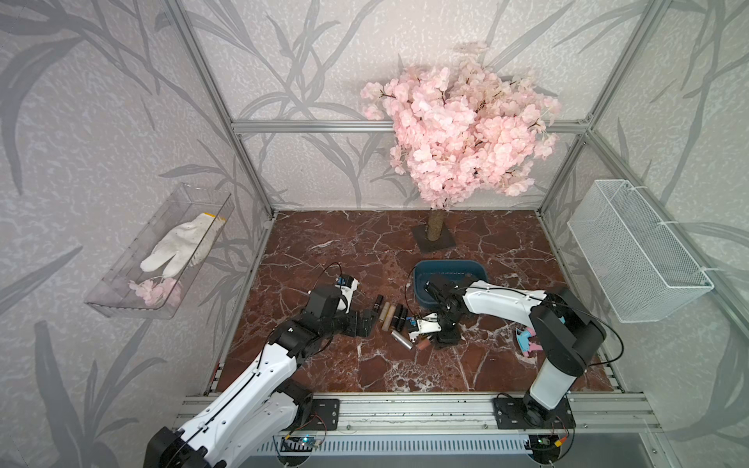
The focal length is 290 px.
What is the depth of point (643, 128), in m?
0.781
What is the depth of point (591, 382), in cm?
80.5
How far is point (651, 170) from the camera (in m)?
0.764
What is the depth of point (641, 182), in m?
0.783
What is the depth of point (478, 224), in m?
1.183
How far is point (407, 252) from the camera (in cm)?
109.5
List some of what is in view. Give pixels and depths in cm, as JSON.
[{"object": "silver lipstick tube", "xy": [403, 340], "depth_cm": 86.4}, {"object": "tan matte lipstick tube", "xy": [387, 321], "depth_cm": 90.6}, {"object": "beige gold lipstick tube", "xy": [383, 312], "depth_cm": 92.3}, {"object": "white wire mesh basket", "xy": [650, 279], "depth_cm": 61.6}, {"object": "pink cherry blossom tree", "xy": [465, 127], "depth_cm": 61.8}, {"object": "aluminium front rail", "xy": [613, 415], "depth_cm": 77.4}]
